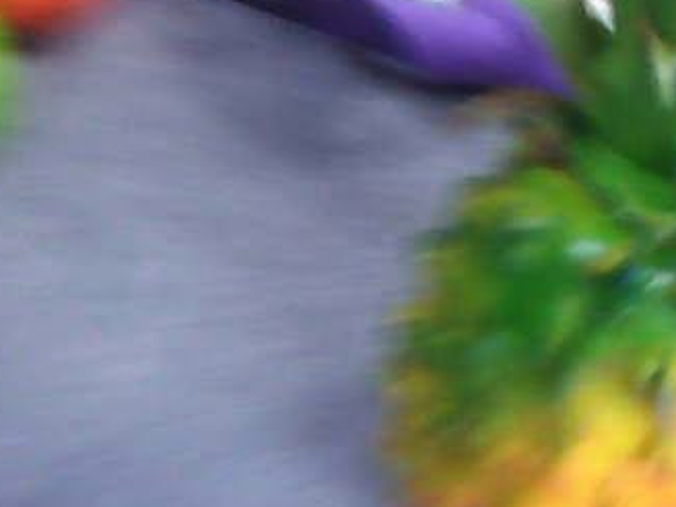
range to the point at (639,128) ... 20.0cm
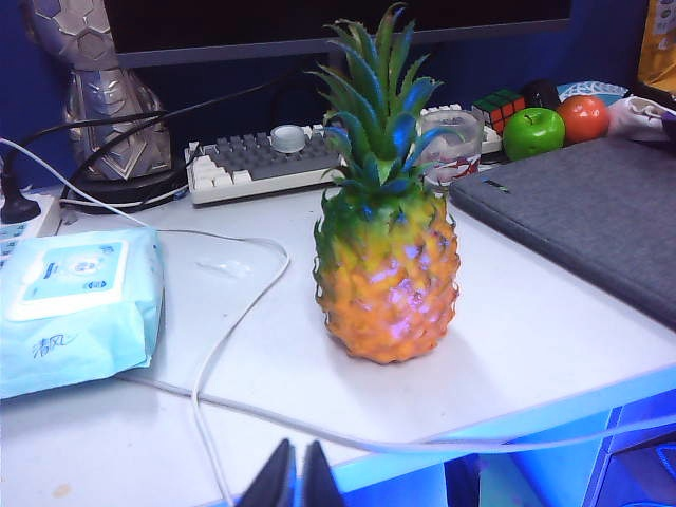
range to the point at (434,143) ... 61.4cm
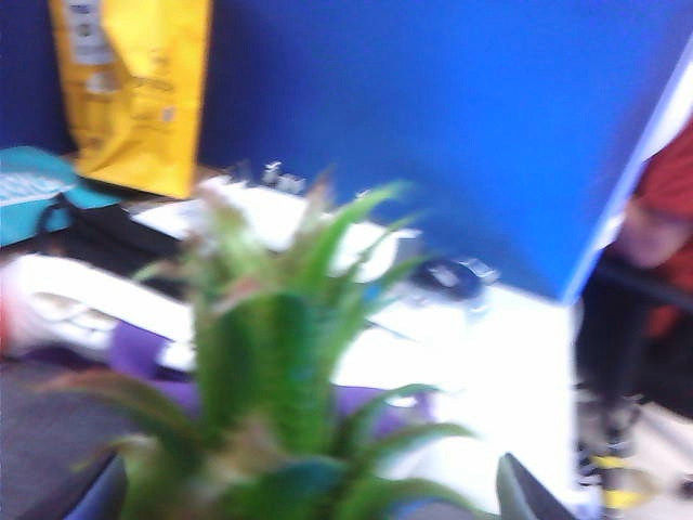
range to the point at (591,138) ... 40.0cm
